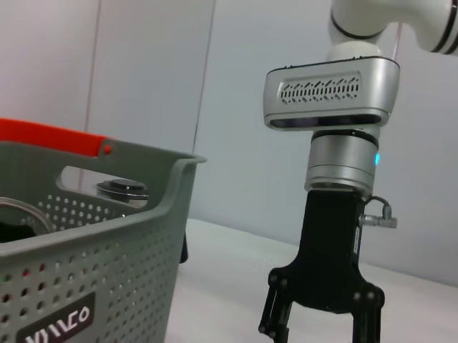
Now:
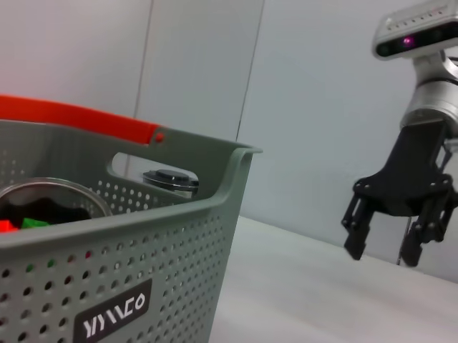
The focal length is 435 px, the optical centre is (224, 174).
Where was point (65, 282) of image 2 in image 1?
[3, 300]
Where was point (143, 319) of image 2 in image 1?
[89, 331]
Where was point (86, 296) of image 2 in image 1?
[27, 312]
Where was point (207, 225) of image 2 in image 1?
[153, 235]
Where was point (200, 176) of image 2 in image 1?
[148, 186]
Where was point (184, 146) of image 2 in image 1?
[133, 158]
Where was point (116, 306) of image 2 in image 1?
[59, 320]
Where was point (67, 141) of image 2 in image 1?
[14, 156]
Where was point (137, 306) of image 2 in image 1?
[82, 319]
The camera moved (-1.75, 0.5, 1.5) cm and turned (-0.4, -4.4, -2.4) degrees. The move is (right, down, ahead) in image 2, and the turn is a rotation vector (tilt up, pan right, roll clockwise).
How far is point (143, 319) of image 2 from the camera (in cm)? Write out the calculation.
Same point in image 1: (89, 331)
Lens distortion: small
Corrected for the turn = (89, 331) rotated by (0.4, 4.4, 2.4) degrees = (119, 319)
Parallax in x = 119 − 143 = -24 px
Pixels from centre = 119 − 224 = -105 px
Depth = (focal length × move right − pixels from centre × move ahead) ÷ parallax = (435 × (-1.75) − (-105) × 1.5) ÷ (-24) = (-761.25 − (-157.5)) ÷ (-24) = -603.75 ÷ (-24) = 25.2 cm
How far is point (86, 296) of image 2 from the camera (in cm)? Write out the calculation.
Same point in image 1: (27, 312)
Lens distortion: small
Corrected for the turn = (27, 312) rotated by (0.4, 4.4, 2.4) degrees = (61, 297)
Parallax in x = 61 − 86 = -25 px
Pixels from centre = 61 − 224 = -163 px
Depth = (focal length × move right − pixels from centre × move ahead) ÷ parallax = (435 × (-1.75) − (-163) × 1.5) ÷ (-25) = (-761.25 − (-244.5)) ÷ (-25) = -516.75 ÷ (-25) = 20.7 cm
